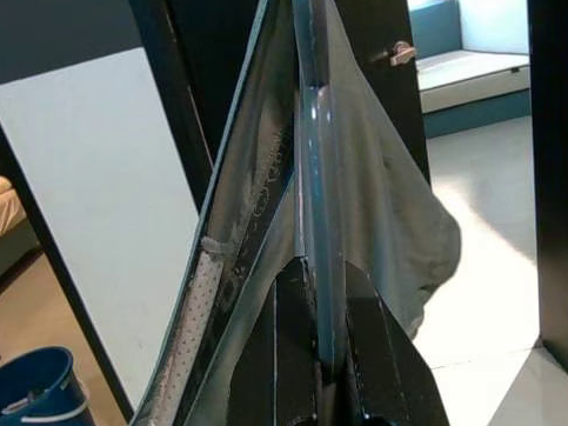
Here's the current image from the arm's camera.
* **closest between pixel (322, 274) and pixel (171, 139):** pixel (322, 274)
* **est. distance pixel (273, 311) to pixel (91, 310):** 113.2 cm
* **pixel (284, 370) observed depth:** 6.8 cm
* **pixel (539, 42) or pixel (273, 311) nearer camera:** pixel (273, 311)
* **range to pixel (166, 5):** 94.4 cm
* **depth reading for pixel (91, 310):** 109.5 cm
